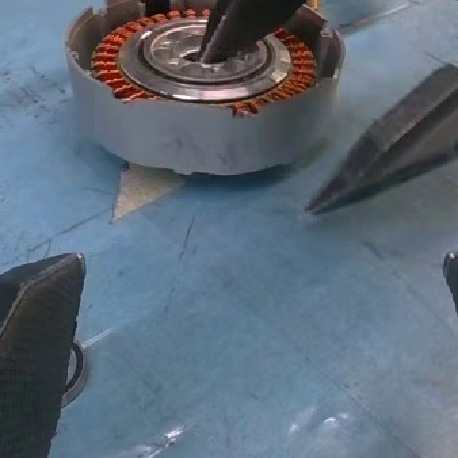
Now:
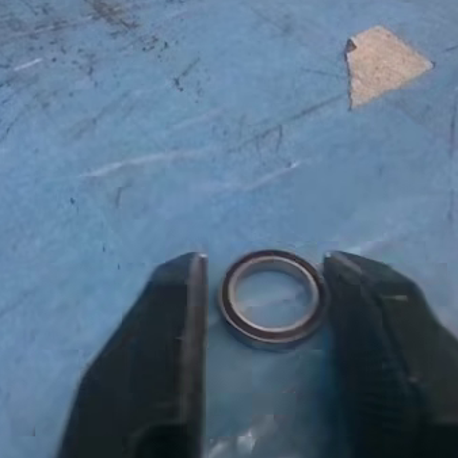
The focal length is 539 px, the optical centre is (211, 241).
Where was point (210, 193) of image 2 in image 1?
out of view
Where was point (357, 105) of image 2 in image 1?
[117, 218]
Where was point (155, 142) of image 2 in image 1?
out of view
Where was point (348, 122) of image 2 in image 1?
[106, 233]
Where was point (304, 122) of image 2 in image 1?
[70, 235]
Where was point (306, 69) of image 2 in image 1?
[83, 189]
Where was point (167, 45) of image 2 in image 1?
out of view
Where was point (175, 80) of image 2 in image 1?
out of view
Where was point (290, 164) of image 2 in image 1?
hidden
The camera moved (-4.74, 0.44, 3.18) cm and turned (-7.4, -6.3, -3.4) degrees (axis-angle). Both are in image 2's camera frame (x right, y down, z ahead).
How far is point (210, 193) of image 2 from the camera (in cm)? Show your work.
In image 1: out of view, so can't triangulate
Estimated depth ≈ 12.1 cm
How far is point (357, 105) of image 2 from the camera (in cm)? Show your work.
In image 1: (117, 218)
Lens distortion: small
Without the rotation = (117, 218) rotated by (7.4, 6.3, 3.4) degrees = (180, 144)
Shift in x = 180 - 357 = -177 px
Pixels from centre = 180 - 211 = -31 px
Depth = (focal length · move right - pixels from centre · move ahead) / shift = (539 · (-4.74) - (-31) · 3.18) / (-177) = (-2554.86 - (-98.58)) / (-177) = -2456.28 / (-177) = 13.9 cm
